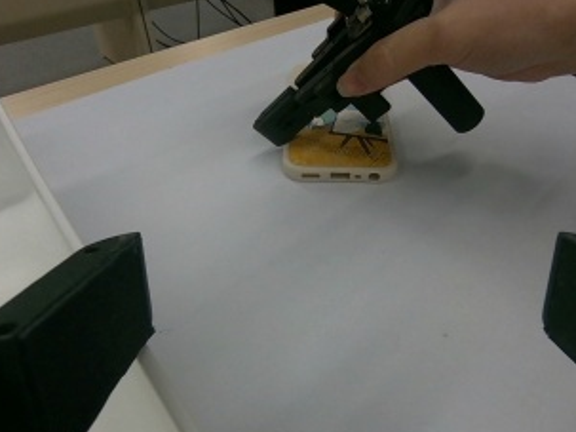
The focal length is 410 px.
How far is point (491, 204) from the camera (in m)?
0.28
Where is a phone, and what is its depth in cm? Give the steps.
Location: (339, 151)
Endpoints: (286, 144), (392, 144)
Span in pixels = 392 − 286 = 106 px
Actual span ≈ 7.7 cm
Distance from the camera = focal length × actual span ÷ span in pixels = 410 × 7.7 ÷ 106 = 29.8 cm
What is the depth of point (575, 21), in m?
0.20
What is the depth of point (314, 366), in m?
0.19
